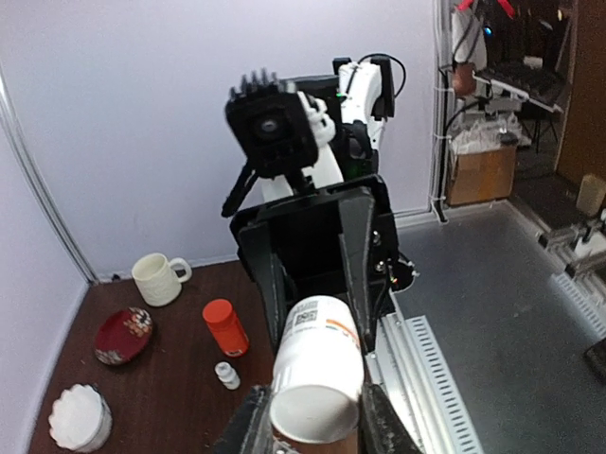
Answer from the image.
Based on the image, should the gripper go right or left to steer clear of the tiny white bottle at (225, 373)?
right
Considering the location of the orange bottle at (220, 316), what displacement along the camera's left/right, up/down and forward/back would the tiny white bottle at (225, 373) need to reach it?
1.0 cm left, 9.0 cm up, 2.3 cm forward
